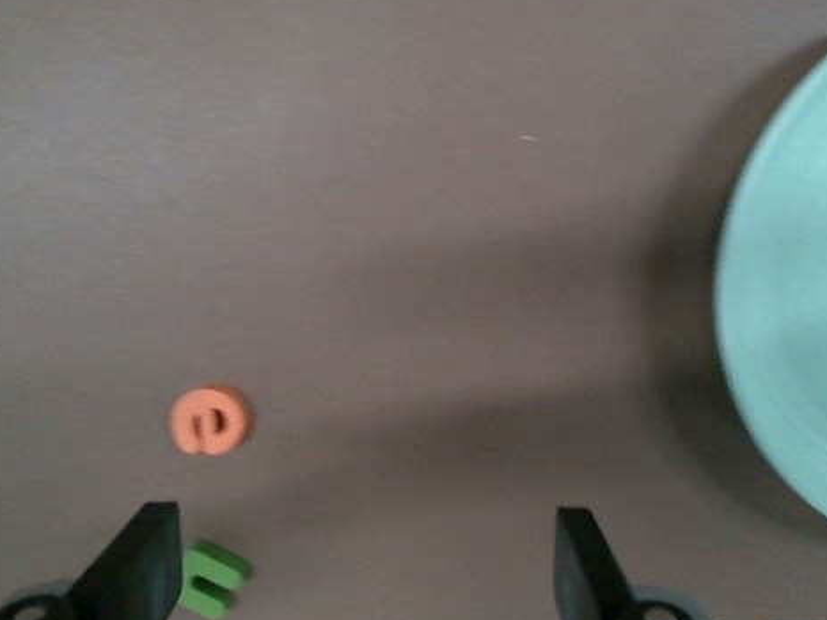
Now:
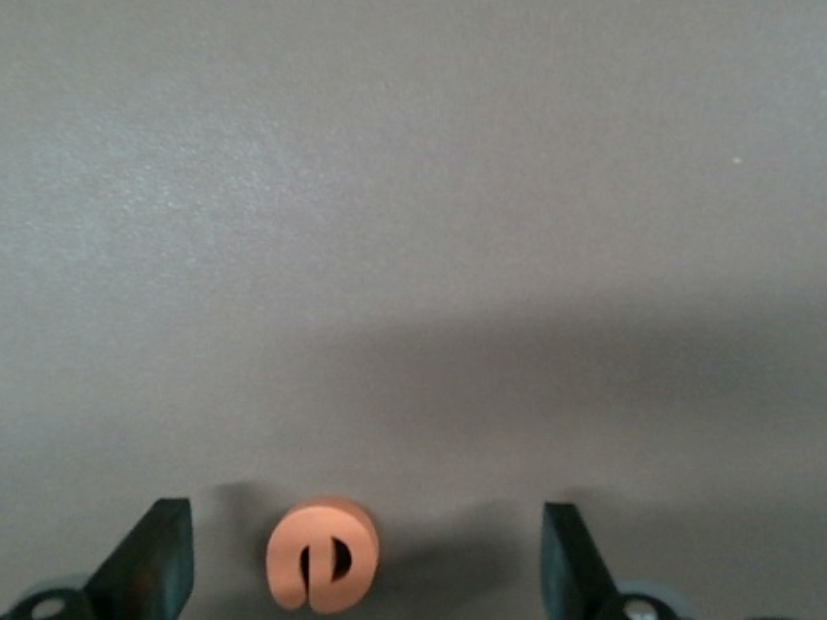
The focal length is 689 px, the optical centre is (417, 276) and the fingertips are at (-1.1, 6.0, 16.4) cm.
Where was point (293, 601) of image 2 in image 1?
[191, 447]
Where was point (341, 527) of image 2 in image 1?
[219, 402]
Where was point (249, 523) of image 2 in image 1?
[161, 403]
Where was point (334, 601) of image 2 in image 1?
[218, 447]
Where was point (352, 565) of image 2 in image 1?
[229, 425]
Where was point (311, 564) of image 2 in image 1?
[201, 425]
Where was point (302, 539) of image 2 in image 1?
[193, 409]
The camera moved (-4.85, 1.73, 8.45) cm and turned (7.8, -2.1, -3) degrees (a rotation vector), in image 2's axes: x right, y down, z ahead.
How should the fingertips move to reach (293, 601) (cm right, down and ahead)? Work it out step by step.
Same point in image 1: (191, 447)
Lens distortion: small
Corrected for the turn = (191, 447) rotated by (-7.8, 2.1, 3) degrees = (198, 536)
Parallax in x = 198 - 293 = -95 px
Pixels from centre = 198 - 417 = -219 px
Depth = (focal length * move right - pixels from centre * move ahead) / parallax = (689 * (-4.85) - (-219) * 8.45) / (-95) = (-3341.65 - (-1850.55)) / (-95) = -1491.1 / (-95) = 15.7 cm
Right of the camera = (x - centre x) * depth / focal length = (293 - 417) * 15.7 / 689 = -2.8 cm
Down from the camera = (y - centre y) * depth / focal length = (601 - 276) * 15.7 / 689 = 7.4 cm
Offset = (right, down, depth) - fingertips = (-2.8, 7.4, 15.7) - (-1.1, 6.0, 16.4) = (-1.7, 1.4, -0.7) cm
Between the fingers? maybe
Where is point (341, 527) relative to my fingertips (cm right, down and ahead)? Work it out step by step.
Same point in image 1: (219, 402)
Lens distortion: small
Corrected for the turn = (219, 402) rotated by (-7.8, 2.1, 3) degrees = (231, 490)
Parallax in x = 231 - 341 = -110 px
Pixels from centre = 231 - 417 = -186 px
Depth = (focal length * move right - pixels from centre * move ahead) / parallax = (689 * (-4.85) - (-186) * 8.45) / (-110) = (-3341.65 - (-1571.7)) / (-110) = -1769.95 / (-110) = 16.1 cm
Right of the camera = (x - centre x) * depth / focal length = (341 - 417) * 16.1 / 689 = -1.8 cm
Down from the camera = (y - centre y) * depth / focal length = (527 - 276) * 16.1 / 689 = 5.9 cm
Offset = (right, down, depth) - fingertips = (-1.8, 5.9, 16.1) - (-1.1, 6.0, 16.4) = (-0.7, -0.1, -0.3) cm
Between the fingers? yes
